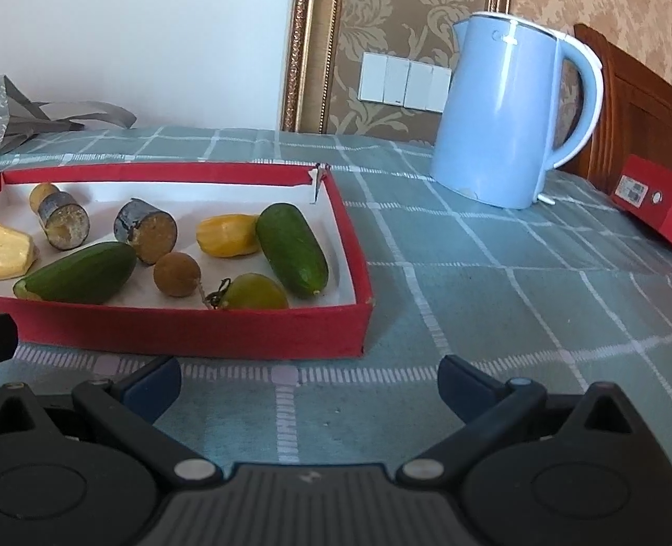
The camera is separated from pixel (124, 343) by 16.3 centimeters.
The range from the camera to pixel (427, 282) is 27.1 centimeters.
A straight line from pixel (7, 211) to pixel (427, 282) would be 36.8 centimeters long.
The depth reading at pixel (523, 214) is 43.3 centimeters.
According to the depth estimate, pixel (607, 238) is 42.4 centimeters from the camera.
